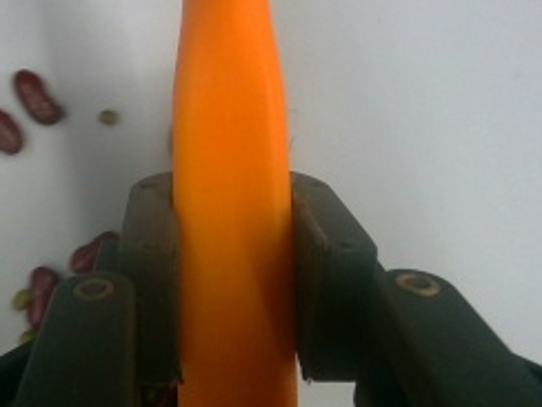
The picture puts pixel (105,32) at a depth of 134 millimetres.
The distance between the camera and pixel (283,310) comes out to 74 millimetres.
The distance between the camera and pixel (307,163) comes out to 168 millimetres.
The z-distance from the camera to pixel (254,216) is 73 millimetres.
The z-distance from the camera to pixel (149,265) is 65 millimetres.
Depth-wise, of pixel (292,56) and pixel (118,7), the nearer is pixel (118,7).
